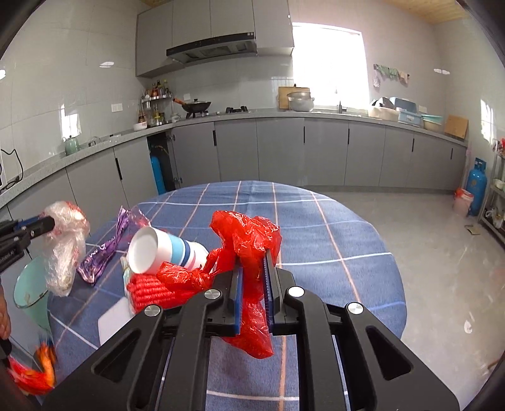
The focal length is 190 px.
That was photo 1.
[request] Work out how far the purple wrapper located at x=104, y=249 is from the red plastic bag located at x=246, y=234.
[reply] I'd say 0.32 m.
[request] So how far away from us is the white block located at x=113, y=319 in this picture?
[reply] That's 0.17 m.
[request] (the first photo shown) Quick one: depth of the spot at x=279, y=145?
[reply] That's 1.70 m.
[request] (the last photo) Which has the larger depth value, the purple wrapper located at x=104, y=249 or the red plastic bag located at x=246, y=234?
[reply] the purple wrapper
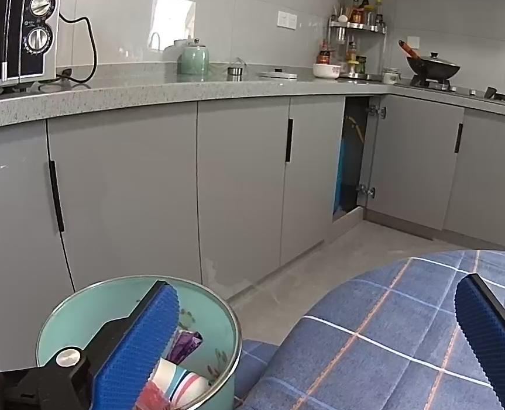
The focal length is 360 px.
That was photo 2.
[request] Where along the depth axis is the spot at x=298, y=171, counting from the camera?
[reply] About 1.33 m.
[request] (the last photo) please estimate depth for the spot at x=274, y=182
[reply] Maybe 1.24 m.
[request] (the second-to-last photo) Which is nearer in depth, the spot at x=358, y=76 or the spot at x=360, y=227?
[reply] Looks like the spot at x=360, y=227.
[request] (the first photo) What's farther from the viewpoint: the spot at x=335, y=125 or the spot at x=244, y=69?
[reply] The spot at x=244, y=69, I'd say.
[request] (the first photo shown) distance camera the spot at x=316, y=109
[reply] Maybe 1.86 m.
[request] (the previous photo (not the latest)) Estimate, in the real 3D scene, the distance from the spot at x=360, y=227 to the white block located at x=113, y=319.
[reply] Just about 0.41 m.
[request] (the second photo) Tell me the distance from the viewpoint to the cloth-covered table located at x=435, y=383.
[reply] Maybe 0.26 m.
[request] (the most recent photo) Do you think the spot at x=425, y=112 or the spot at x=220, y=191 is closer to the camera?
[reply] Closer: the spot at x=220, y=191
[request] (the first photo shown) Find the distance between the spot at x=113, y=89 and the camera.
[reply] Approximately 1.36 m.
